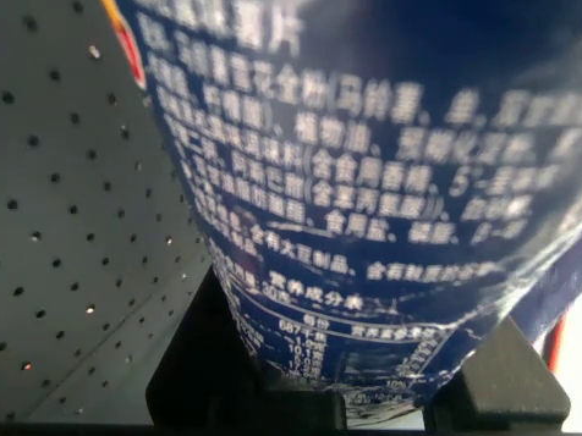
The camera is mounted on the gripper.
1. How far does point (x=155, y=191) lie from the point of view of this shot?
approx. 28.8 cm
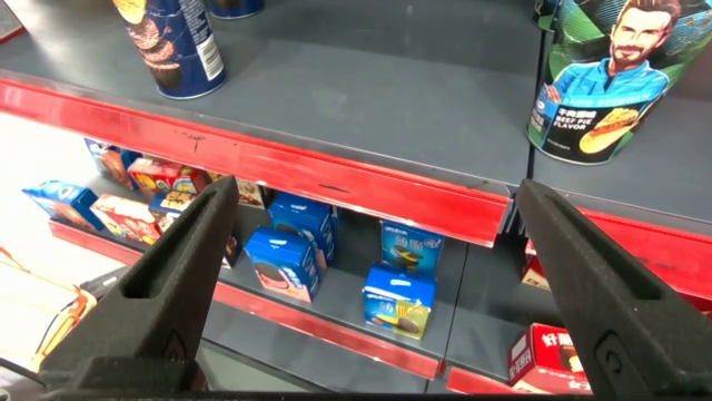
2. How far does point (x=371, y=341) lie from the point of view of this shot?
approx. 57.0 cm
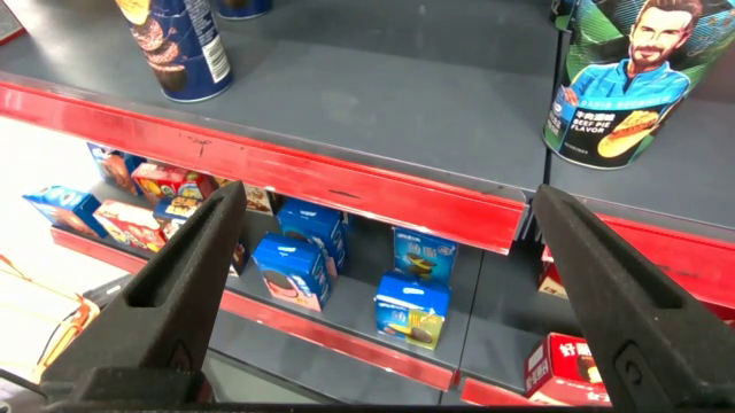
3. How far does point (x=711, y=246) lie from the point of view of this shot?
approx. 21.5 cm
